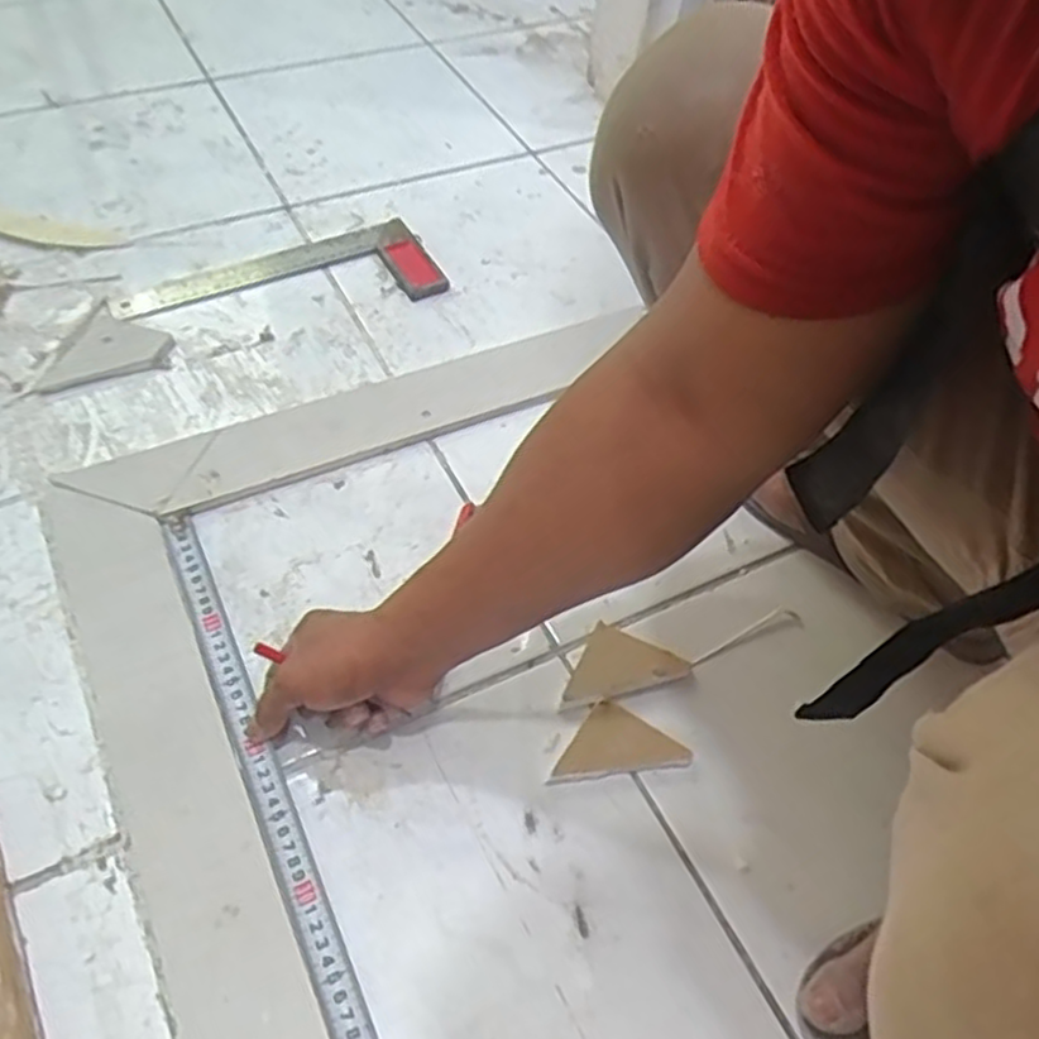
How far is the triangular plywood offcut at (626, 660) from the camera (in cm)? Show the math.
Endpoints: (574, 667), (692, 667)
Physical span: about 8.2 cm
Span in pixels = 692 - 574 = 118 px
Focal length: about 870 px
Depth = focal length * physical span / span in pixels = 870 * 8.2 / 118 = 60.5 cm
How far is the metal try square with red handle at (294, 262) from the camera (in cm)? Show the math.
Endpoints: (116, 303), (449, 284)
Physical span: about 32.1 cm
Span in pixels = sqrt((449 - 116)^2 + (303 - 284)^2) = 334 px
Depth = focal length * physical span / span in pixels = 870 * 32.1 / 334 = 83.6 cm
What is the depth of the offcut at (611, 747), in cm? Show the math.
Endpoints: (549, 778), (692, 758)
Physical span: about 9.5 cm
Span in pixels = sqrt((692 - 549)^2 + (778 - 758)^2) = 144 px
Depth = focal length * physical span / span in pixels = 870 * 9.5 / 144 = 57.4 cm
